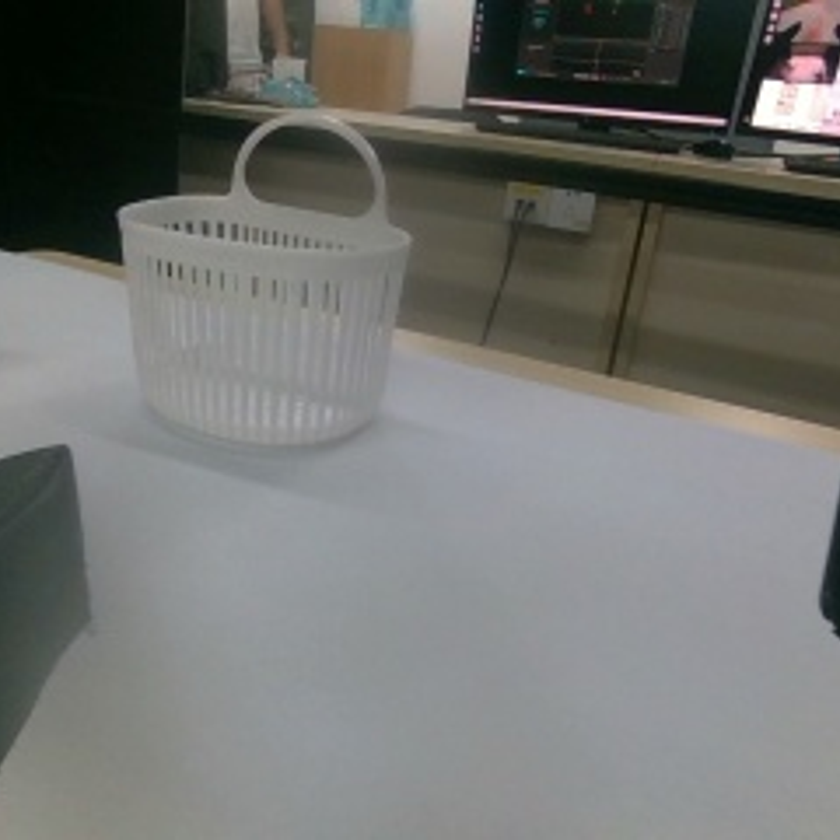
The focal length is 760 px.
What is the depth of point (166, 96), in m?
1.348
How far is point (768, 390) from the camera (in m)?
1.452
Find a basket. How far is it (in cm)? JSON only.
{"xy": [264, 316], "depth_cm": 32.0}
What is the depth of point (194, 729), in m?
0.202
